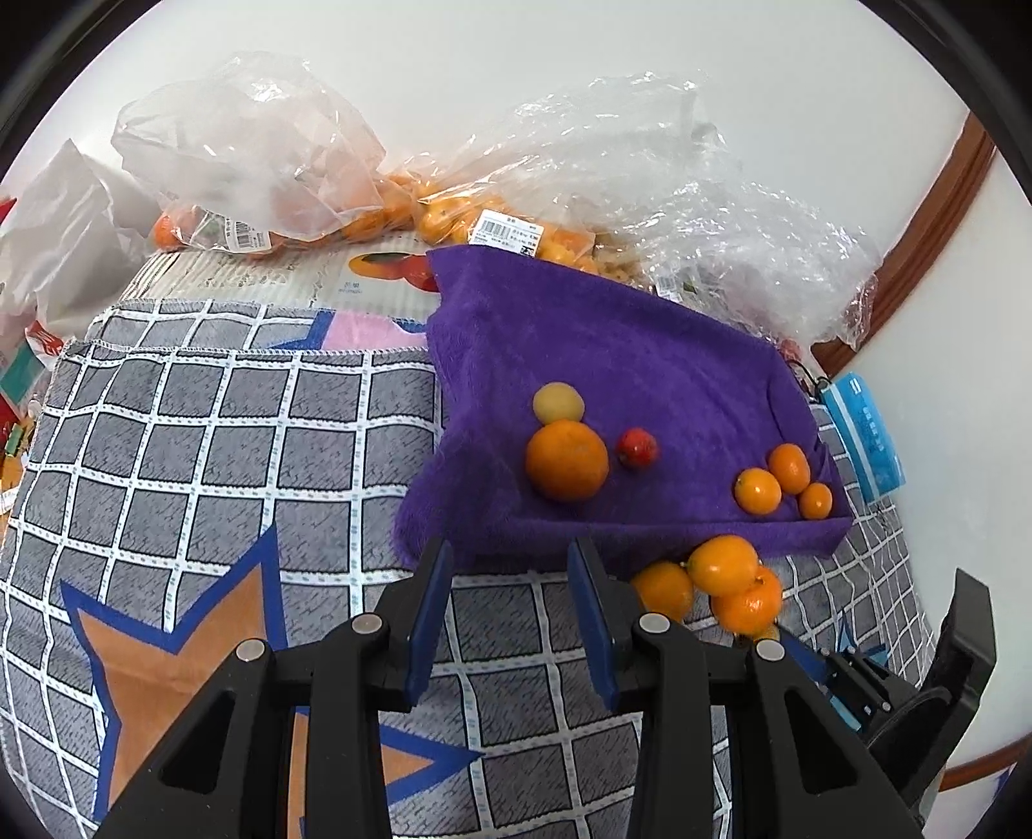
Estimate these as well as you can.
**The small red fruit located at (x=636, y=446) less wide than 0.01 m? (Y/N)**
N

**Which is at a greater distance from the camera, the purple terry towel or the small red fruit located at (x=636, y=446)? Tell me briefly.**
My answer is the purple terry towel.

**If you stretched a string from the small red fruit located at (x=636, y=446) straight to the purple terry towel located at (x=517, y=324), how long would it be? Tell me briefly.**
Straight line: 0.111 m.

